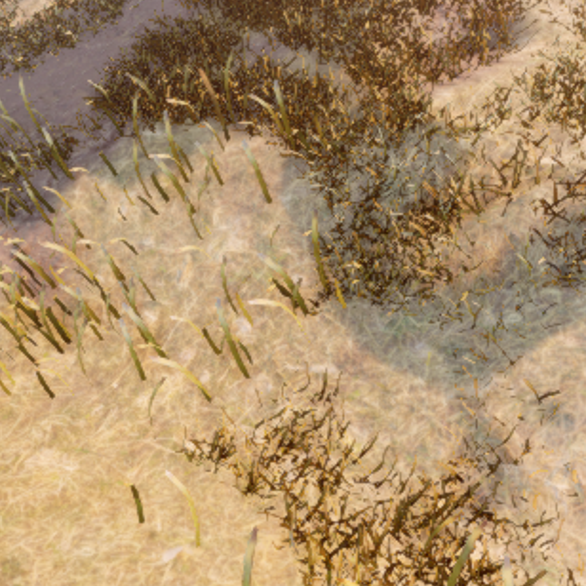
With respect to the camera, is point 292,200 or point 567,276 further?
point 292,200

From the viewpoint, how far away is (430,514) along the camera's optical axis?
229 inches

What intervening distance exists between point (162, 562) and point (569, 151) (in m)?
6.18

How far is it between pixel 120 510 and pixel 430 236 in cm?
468

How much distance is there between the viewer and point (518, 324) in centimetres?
670

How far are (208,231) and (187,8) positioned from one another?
623 cm

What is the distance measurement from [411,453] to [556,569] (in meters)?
1.66

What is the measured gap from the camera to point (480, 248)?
275 inches

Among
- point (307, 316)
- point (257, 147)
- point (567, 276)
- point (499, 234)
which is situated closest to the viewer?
point (567, 276)

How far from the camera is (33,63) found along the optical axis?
1301 centimetres

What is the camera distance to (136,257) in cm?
896

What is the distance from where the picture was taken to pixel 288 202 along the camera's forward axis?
876 centimetres

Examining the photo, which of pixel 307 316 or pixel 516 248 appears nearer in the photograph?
pixel 516 248

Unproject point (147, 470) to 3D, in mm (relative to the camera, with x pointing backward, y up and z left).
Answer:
(-6532, -2012, 1648)

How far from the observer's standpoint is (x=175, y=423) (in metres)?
7.17

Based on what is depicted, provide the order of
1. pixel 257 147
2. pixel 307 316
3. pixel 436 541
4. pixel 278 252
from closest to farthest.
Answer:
pixel 436 541 < pixel 307 316 < pixel 278 252 < pixel 257 147

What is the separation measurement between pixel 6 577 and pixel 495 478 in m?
4.72

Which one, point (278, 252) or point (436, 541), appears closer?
point (436, 541)

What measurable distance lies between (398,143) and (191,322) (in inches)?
136

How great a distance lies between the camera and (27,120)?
11333mm

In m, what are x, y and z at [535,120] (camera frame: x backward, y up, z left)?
(-7.90, 2.00, -2.86)

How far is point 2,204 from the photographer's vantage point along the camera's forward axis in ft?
30.5

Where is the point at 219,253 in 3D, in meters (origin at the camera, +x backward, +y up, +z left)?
(-8.66, 0.51, 1.07)
